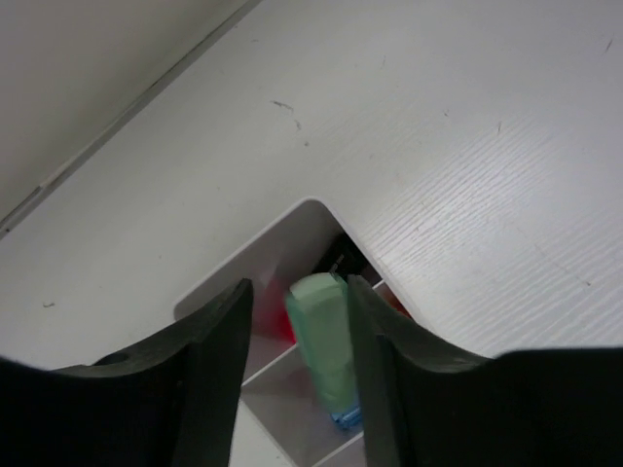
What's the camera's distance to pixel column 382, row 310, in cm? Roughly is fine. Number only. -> 11
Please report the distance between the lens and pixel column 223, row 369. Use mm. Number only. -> 105
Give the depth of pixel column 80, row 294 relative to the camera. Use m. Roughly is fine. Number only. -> 0.39
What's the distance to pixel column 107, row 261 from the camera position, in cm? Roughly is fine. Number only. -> 38
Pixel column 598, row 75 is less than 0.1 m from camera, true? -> no
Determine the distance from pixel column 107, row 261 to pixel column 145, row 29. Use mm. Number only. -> 238
